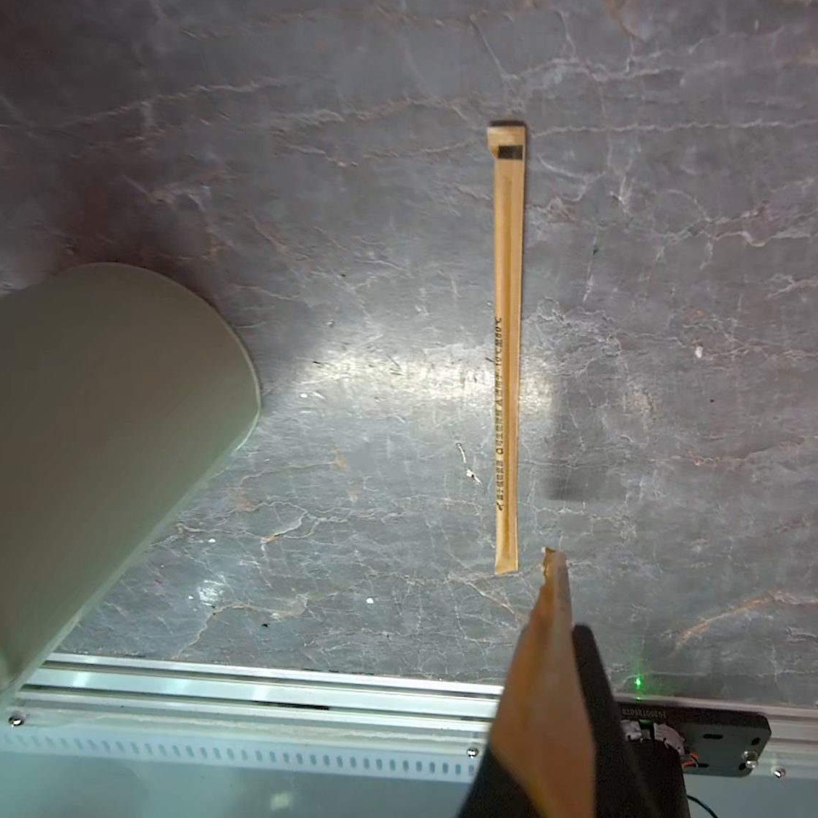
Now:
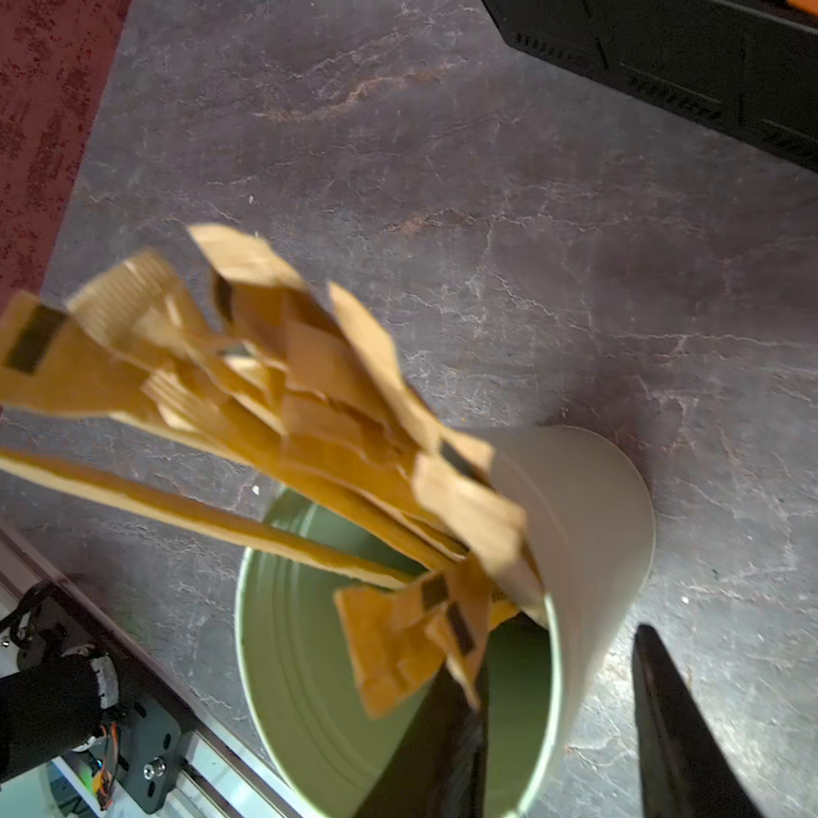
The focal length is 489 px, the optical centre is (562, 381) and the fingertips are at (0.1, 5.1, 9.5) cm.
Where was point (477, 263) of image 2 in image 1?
out of view
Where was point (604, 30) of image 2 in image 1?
out of view
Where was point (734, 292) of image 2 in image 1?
[171, 16]
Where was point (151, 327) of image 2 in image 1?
out of view
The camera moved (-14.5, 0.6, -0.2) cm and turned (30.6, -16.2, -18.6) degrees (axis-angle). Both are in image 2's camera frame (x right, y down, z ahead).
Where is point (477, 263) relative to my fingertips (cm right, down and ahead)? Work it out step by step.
In image 1: out of view, so can't triangulate
Depth by eye: about 31.2 cm
Right of the camera: about -5.4 cm
Down from the camera: about -7.0 cm
From the fingertips = (right, down, depth) - fingertips = (-5.4, -7.0, 31.2) - (0.1, 5.1, 9.5) = (-5.5, -12.1, 21.7) cm
Between the fingers? no
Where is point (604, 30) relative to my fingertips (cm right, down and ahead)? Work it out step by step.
In image 1: out of view, so can't triangulate
Depth by eye: about 24.4 cm
Right of the camera: about 2.1 cm
Down from the camera: about -16.3 cm
From the fingertips = (right, down, depth) - fingertips = (2.1, -16.3, 24.4) - (0.1, 5.1, 9.5) = (2.0, -21.4, 14.9) cm
Between the fingers? no
